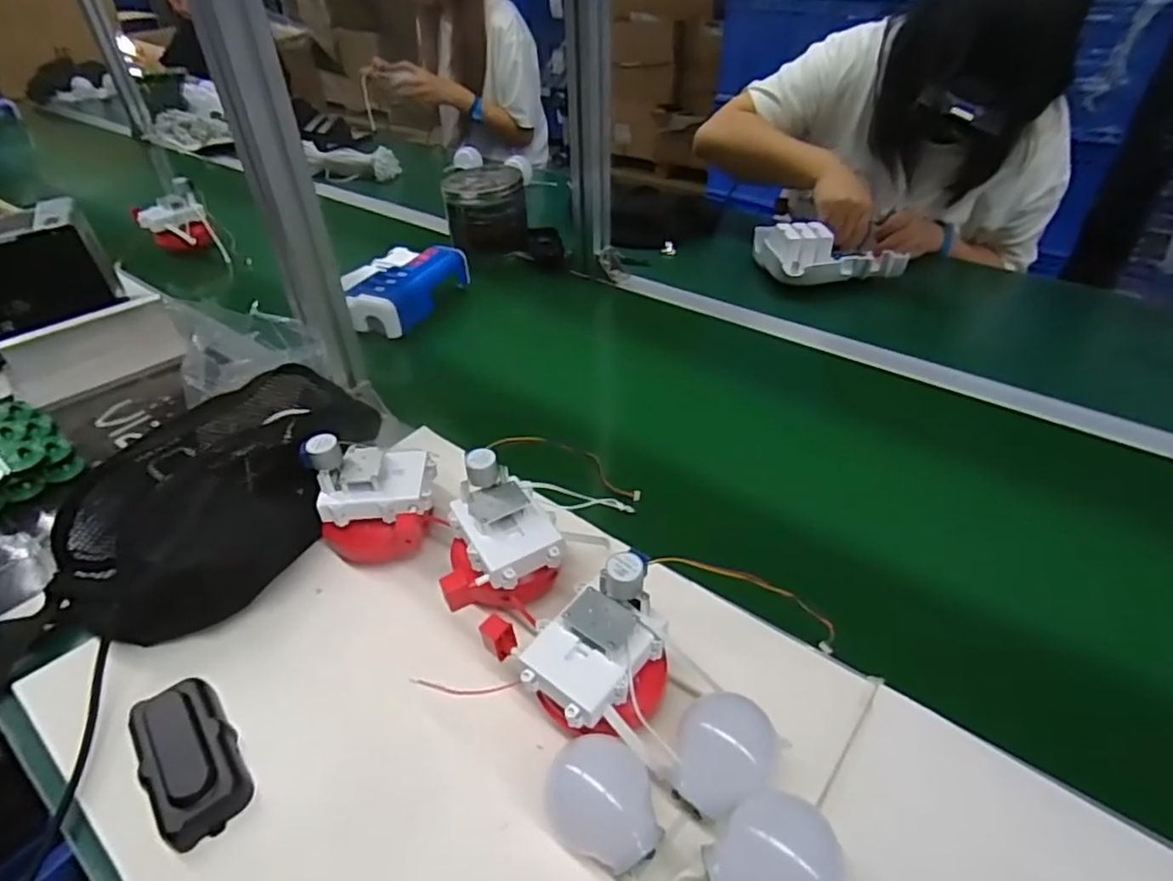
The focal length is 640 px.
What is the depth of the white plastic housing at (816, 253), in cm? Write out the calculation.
Opposite edges: (752, 256), (909, 256)
True size ≈ 22.5 cm
Size in pixels = 909 - 752 = 157 px
Distance = focal length * true size / size in pixels = 640 * 22.5 / 157 = 91.7 cm
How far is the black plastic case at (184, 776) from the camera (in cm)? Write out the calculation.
Opposite edges: (162, 691), (218, 834)
True size ≈ 9.9 cm
Size in pixels = sqrt((218 - 162)^2 + (834 - 691)^2) = 154 px
Distance = focal length * true size / size in pixels = 640 * 9.9 / 154 = 41.1 cm
